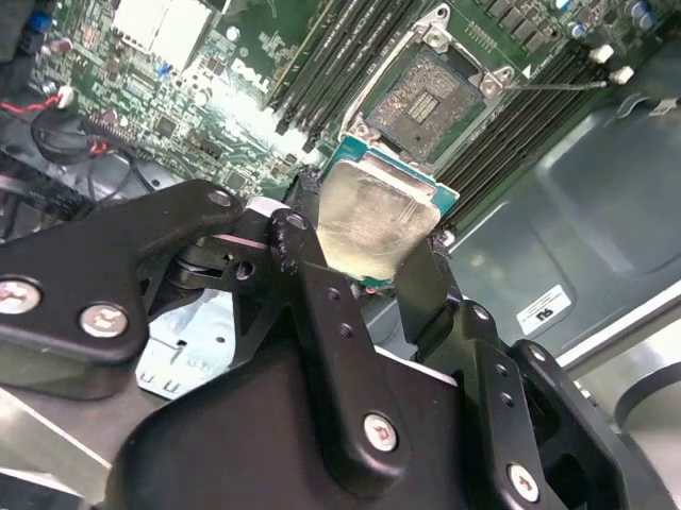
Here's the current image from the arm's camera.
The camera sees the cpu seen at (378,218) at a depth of 15 cm.
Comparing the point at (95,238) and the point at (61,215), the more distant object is the point at (61,215).
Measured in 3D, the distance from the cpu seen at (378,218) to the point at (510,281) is 15 cm.
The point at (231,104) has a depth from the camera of 28 cm.
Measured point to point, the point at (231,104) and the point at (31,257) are 24 cm apart.
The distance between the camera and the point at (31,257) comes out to 6 cm.
